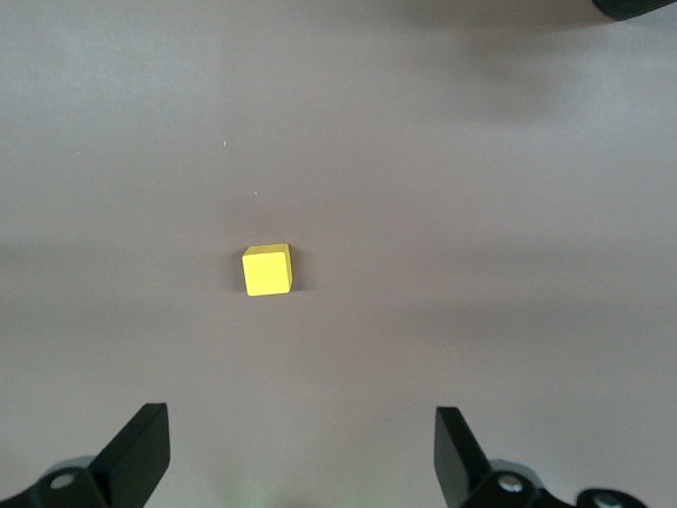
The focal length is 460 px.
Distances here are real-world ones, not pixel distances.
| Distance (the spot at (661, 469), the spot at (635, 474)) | 3.7 centimeters. |
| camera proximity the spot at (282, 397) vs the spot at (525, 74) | The spot at (525, 74). |
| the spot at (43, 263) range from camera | 56.6 centimeters. |
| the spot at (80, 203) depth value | 54.8 centimeters. |
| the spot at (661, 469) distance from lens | 66.3 centimeters. |
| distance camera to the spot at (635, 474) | 66.4 centimeters. |
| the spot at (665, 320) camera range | 60.2 centimeters. |
